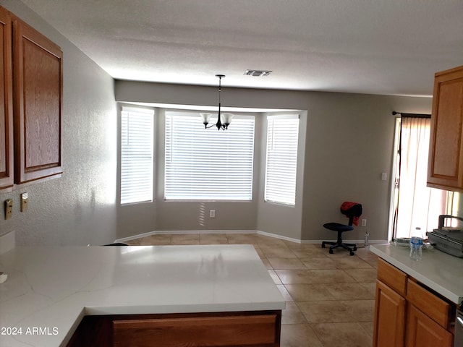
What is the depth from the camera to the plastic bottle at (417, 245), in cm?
234.4
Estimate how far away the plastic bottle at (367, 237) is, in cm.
556.6
